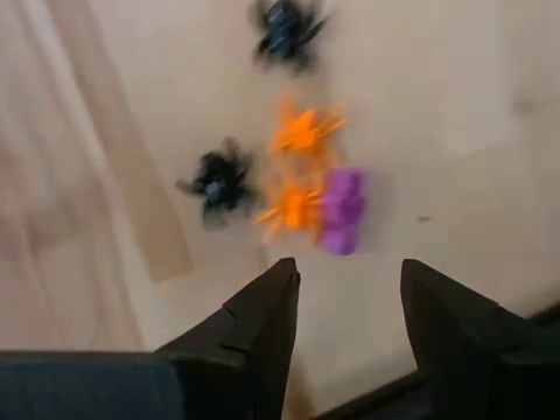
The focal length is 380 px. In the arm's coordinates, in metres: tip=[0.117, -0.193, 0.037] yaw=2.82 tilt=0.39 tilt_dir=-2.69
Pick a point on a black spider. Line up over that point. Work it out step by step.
Black spider: at (287, 23)
Going straight down, the gripper lands at: (309, 248)
Offset right in the picture ~ -0.010 m
Offset up in the picture ~ 0.089 m
Picture right, in the arm's axes = (cos(yaw), sin(yaw)) = (cos(2.82), sin(2.82)) = (-0.949, 0.316)
Picture up, in the arm's axes = (-sin(yaw), cos(yaw)) = (-0.316, -0.949)
Move = offset right * picture right + offset up * picture up = -0.010 * (-0.949, 0.316) + 0.089 * (-0.316, -0.949) = (-0.019, -0.088) m
Goal = tip + move = (0.117, -0.193) + (-0.019, -0.088) = (0.098, -0.281) m
Distance to move = sqrt((-0.019)**2 + (-0.088)**2) = 0.090 m
Lined up to begin with (within 0.02 m)? 0.090 >= 0.02, so no
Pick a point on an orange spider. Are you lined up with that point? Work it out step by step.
Orange spider: at (298, 211)
Going straight down, the gripper lands at: (309, 248)
Offset right in the picture ~ -0.005 m
Offset up in the picture ~ 0.016 m
Picture right, in the arm's axes = (cos(yaw), sin(yaw)) = (cos(2.82), sin(2.82)) = (-0.949, 0.316)
Picture up, in the arm's axes = (-sin(yaw), cos(yaw)) = (-0.316, -0.949)
Move = offset right * picture right + offset up * picture up = -0.005 * (-0.949, 0.316) + 0.016 * (-0.316, -0.949) = (0.000, -0.017) m
Goal = tip + move = (0.117, -0.193) + (0.000, -0.017) = (0.117, -0.210) m
Distance to move = sqrt(0.000**2 + (-0.017)**2) = 0.017 m
Lined up (within 0.02 m)? 0.017 < 0.02, so yes
